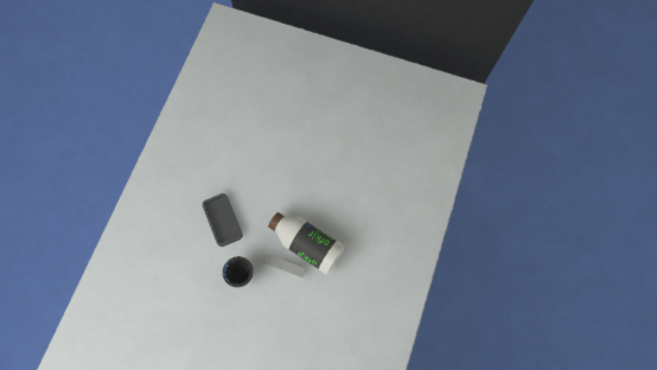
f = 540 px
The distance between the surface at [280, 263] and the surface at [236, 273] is 2.9 in.
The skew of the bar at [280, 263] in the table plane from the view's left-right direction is 21 deg.
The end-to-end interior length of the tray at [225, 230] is 3.0 in.
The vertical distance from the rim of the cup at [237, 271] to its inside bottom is 1.8 in.
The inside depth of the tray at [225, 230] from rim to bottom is 0.3 in.
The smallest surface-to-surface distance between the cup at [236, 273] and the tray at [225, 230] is 1.5 in.
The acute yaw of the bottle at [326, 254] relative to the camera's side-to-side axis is 33 deg.
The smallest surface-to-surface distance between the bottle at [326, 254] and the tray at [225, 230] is 1.9 in.
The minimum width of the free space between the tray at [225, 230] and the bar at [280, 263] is 2.0 in.
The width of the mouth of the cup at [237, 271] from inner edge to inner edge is 1.5 in.
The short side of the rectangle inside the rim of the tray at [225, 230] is 1.4 in.
